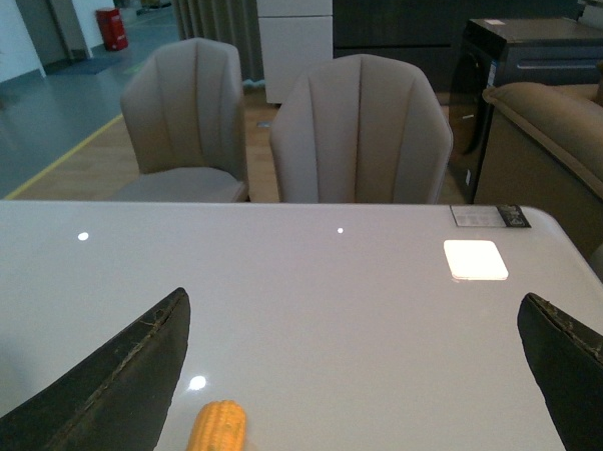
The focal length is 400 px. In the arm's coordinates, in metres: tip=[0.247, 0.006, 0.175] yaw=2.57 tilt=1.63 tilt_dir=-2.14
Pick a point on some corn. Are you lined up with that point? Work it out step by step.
Corn: at (217, 426)
Spot straight below the gripper: below the picture
Offset right in the picture ≈ -0.114 m
Offset up in the picture ≈ 0.161 m
Picture right, in the arm's axes = (cos(yaw), sin(yaw)) = (cos(2.57), sin(2.57)) = (-0.841, 0.541)
Picture up, in the arm's axes = (-sin(yaw), cos(yaw)) = (-0.541, -0.841)
Move = offset right · picture right + offset up · picture up = -0.114 · (-0.841, 0.541) + 0.161 · (-0.541, -0.841) = (0.009, -0.197) m
New position = tip + move = (0.247, 0.006) + (0.009, -0.197) = (0.256, -0.191) m
Distance to move = √(0.009² + (-0.197)²) = 0.197 m
Lined up (within 0.02 m)? 0.197 ≥ 0.02, so no
